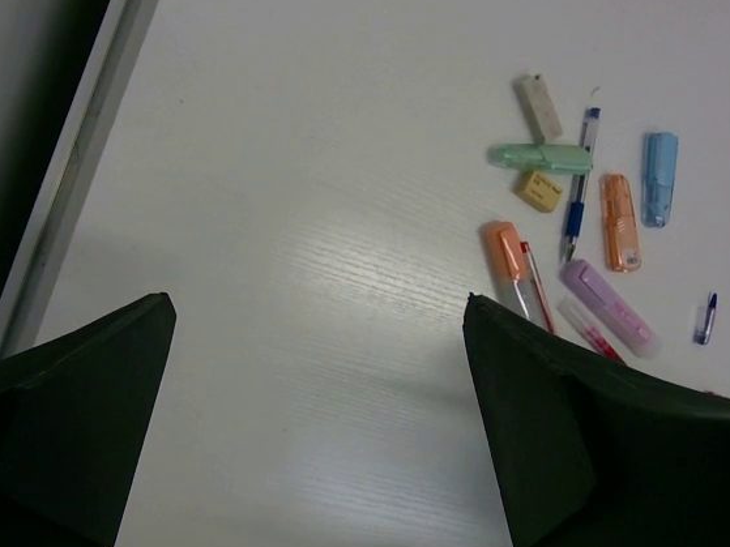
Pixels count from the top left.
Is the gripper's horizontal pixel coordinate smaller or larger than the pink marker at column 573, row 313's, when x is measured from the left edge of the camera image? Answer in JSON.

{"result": "smaller"}

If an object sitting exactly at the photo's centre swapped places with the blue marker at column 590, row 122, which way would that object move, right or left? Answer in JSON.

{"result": "right"}

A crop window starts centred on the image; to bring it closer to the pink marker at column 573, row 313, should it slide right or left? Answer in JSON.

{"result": "right"}

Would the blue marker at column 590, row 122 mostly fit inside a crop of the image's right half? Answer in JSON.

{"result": "yes"}

